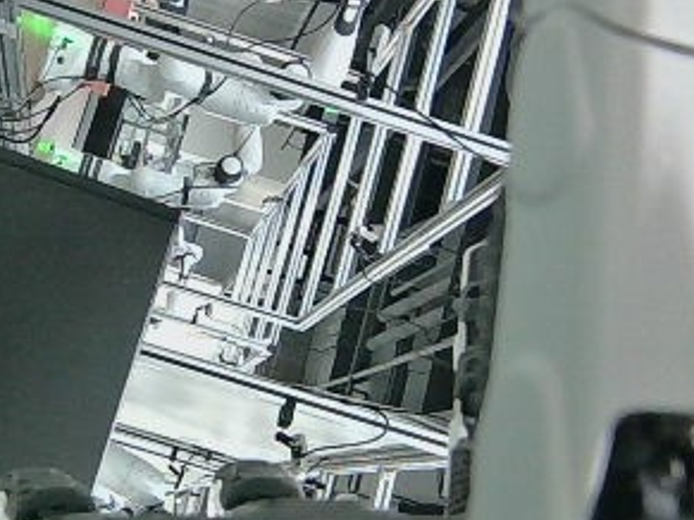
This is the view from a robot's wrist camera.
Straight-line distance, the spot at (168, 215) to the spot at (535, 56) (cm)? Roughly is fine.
42 centimetres.
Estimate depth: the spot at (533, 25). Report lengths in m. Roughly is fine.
0.07 metres.
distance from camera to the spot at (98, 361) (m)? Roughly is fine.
0.52 metres.
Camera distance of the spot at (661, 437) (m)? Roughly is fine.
0.06 metres.
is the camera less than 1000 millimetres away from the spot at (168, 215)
Yes.
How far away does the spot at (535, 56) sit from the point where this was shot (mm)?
66 millimetres.
